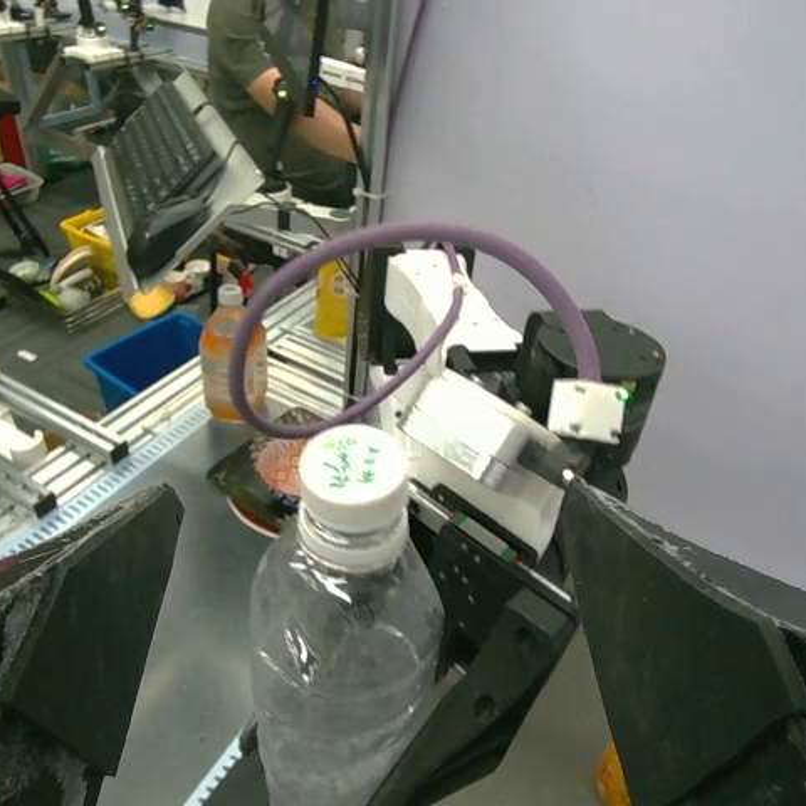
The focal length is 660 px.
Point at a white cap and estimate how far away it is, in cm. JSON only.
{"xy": [351, 465], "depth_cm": 17.6}
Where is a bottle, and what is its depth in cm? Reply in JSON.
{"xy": [345, 605], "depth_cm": 18.7}
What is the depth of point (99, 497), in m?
0.849
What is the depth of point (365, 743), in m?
0.216
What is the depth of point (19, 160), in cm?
329.9
